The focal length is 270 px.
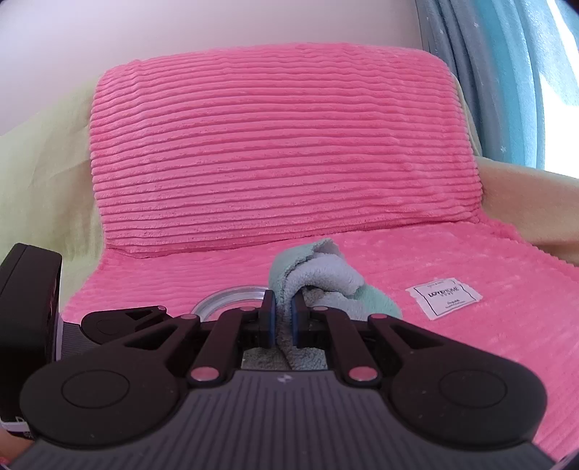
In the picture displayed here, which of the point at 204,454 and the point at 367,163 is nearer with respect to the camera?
the point at 204,454

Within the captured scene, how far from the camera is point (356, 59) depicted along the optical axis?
45.7 centimetres

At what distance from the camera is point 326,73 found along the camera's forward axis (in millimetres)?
445

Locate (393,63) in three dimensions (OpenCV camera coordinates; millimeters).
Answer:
(231, -369, 465)

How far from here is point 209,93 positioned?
1.374 feet

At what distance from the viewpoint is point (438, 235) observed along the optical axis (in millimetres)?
452

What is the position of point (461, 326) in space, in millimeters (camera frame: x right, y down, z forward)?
(179, 95, 221)

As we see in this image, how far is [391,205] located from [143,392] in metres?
0.509

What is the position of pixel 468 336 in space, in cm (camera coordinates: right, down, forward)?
(17.9, 10.1, 20.6)

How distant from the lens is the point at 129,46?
52.5 cm

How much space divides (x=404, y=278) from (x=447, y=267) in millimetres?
78

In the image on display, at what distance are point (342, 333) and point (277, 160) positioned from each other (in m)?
0.408

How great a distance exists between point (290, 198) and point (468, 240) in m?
0.337

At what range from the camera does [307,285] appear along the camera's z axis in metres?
0.137

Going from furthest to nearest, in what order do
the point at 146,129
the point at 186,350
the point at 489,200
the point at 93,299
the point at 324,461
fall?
the point at 489,200 > the point at 146,129 > the point at 93,299 > the point at 186,350 > the point at 324,461

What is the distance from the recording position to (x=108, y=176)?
437 mm

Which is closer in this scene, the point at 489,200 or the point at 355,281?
the point at 355,281

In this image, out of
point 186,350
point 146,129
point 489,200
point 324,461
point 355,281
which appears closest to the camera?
point 324,461

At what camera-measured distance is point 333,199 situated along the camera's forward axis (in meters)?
0.473

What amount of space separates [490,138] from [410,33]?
47.6 cm

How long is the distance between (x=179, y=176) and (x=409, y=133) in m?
0.446

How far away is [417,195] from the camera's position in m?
0.493
